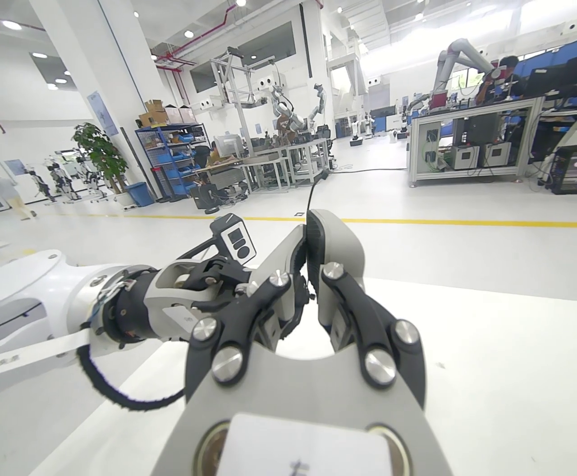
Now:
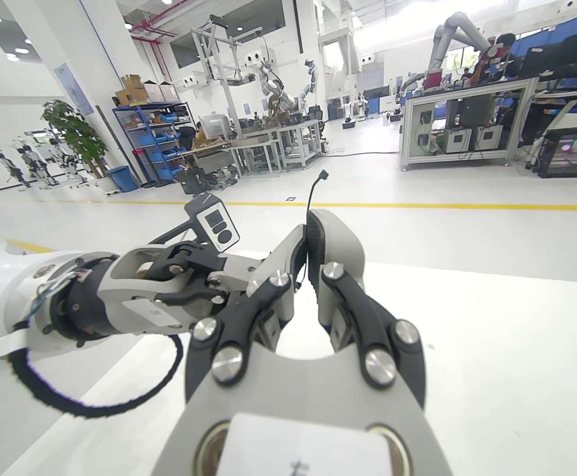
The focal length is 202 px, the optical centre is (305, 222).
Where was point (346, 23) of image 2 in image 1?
[353, 50]
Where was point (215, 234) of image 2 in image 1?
[235, 250]
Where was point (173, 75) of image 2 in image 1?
[191, 99]
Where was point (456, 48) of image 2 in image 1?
[460, 69]
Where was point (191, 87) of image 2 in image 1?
[207, 109]
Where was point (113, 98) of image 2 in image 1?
[137, 120]
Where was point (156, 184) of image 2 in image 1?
[171, 199]
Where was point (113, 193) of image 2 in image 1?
[130, 207]
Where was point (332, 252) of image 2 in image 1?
moved
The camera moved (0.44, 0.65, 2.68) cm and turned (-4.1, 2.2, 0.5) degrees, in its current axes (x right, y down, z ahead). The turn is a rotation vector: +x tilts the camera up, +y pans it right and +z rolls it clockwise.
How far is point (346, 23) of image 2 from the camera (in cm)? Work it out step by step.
Match in image 1: (353, 50)
Lens distortion: small
With the camera's turn undone = (353, 50) rotated by (4.1, -2.2, -0.5) degrees = (346, 25)
Parallax in y = 25 − 23 = 2 px, too small to triangulate
Depth by eye ≈ 511.3 cm
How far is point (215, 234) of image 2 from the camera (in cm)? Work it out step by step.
Match in image 1: (235, 250)
Lens distortion: small
With the camera's turn undone = (235, 250) rotated by (4.1, -2.2, -0.5) degrees = (227, 236)
Parallax in x = 227 − 215 = 12 px
Pixels from centre = 227 − 305 = -78 px
Depth = (focal length × move right − pixels from centre × move ahead) ÷ parallax = (202 × 0.44 − (-78) × 2.68) ÷ 12 = (88.88 − (-209.04)) ÷ 12 = 297.92 ÷ 12 = 24.8 cm
